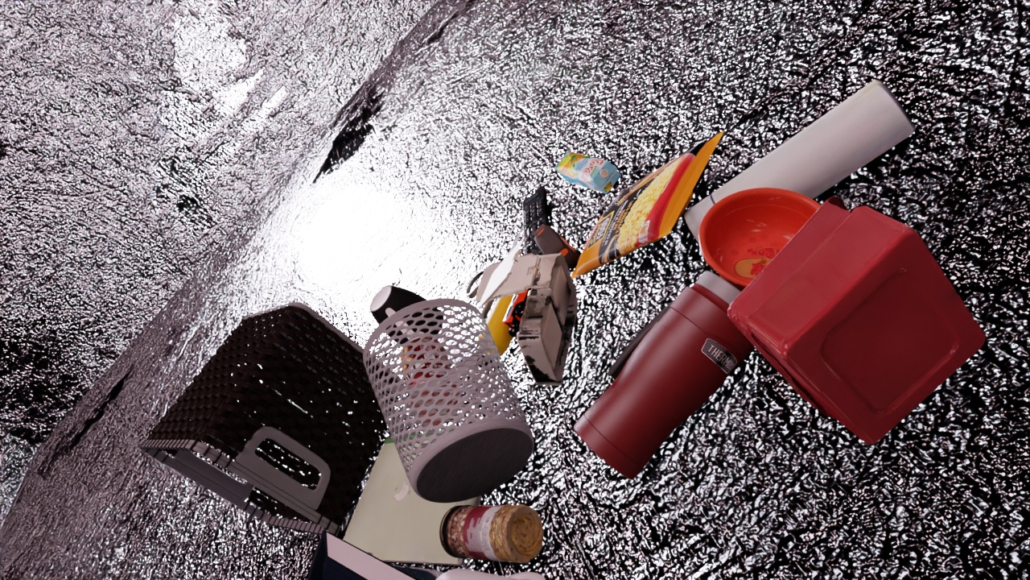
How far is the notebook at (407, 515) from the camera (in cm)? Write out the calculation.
Opposite edges: (352, 513), (462, 562)
Physical size across the view ~ 15.5 cm
Size in the image = sqrt((462 - 352)**2 + (562 - 513)**2) = 120 px
Focal length ~ 740 px
Distance = focal length * physical size / size in the image = 740 * 15.5 / 120 = 95.6 cm
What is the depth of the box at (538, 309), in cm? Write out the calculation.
Opposite edges: (537, 254), (538, 383)
Physical size across the view ~ 15.2 cm
Size in the image = sqrt((538 - 537)**2 + (383 - 254)**2) = 129 px
Distance = focal length * physical size / size in the image = 740 * 15.2 / 129 = 87.2 cm
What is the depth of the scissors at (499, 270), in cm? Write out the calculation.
Opposite edges: (468, 295), (534, 229)
Physical size across the view ~ 14.1 cm
Size in the image = sqrt((534 - 468)**2 + (295 - 229)**2) = 93 px
Distance = focal length * physical size / size in the image = 740 * 14.1 / 93 = 112.2 cm
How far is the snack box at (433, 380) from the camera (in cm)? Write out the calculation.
Opposite edges: (420, 335), (439, 424)
Physical size across the view ~ 12.8 cm
Size in the image = sqrt((439 - 420)**2 + (424 - 335)**2) = 91 px
Distance = focal length * physical size / size in the image = 740 * 12.8 / 91 = 104.1 cm
